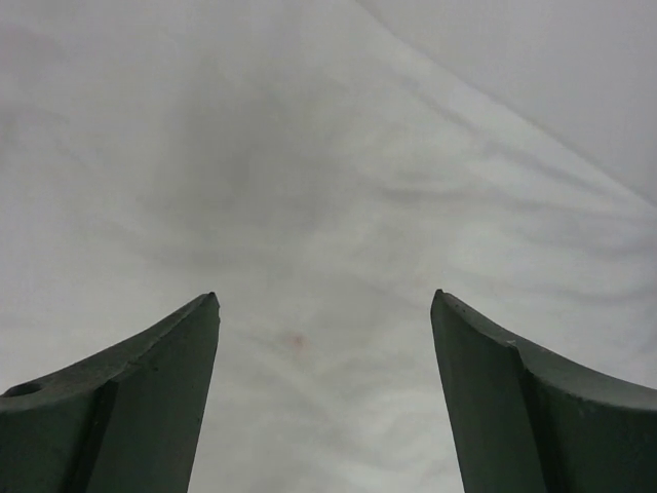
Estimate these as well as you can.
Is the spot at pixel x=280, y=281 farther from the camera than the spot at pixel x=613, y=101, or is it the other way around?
the spot at pixel x=613, y=101
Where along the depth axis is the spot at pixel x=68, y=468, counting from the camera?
0.063 m
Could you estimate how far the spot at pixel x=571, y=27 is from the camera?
0.260 m
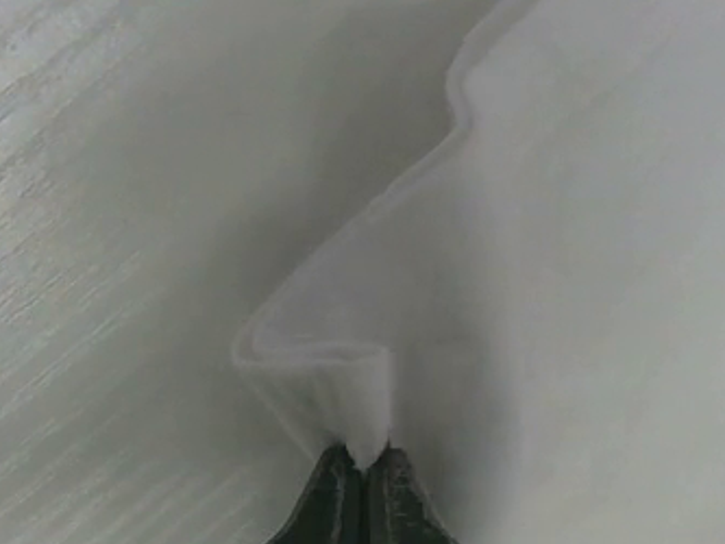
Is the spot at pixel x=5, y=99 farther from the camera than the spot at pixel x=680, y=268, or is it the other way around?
the spot at pixel x=680, y=268
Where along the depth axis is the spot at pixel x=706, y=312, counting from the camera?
0.169 m
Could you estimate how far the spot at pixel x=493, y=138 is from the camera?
0.155 m
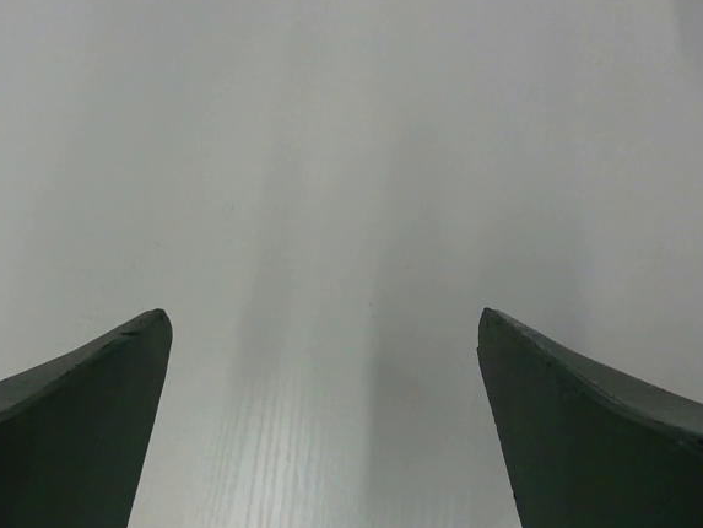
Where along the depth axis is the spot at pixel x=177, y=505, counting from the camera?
0.234 m
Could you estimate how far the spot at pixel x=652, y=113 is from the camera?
0.242 m
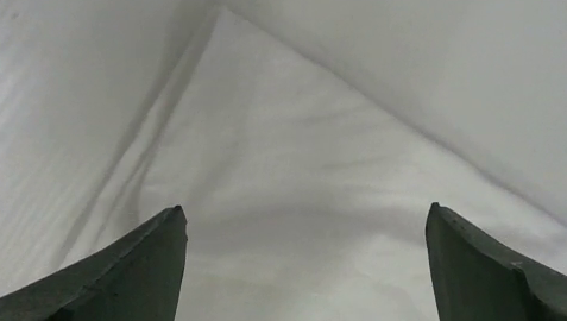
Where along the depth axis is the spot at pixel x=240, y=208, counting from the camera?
0.247 m
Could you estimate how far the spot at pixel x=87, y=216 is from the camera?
0.221 m
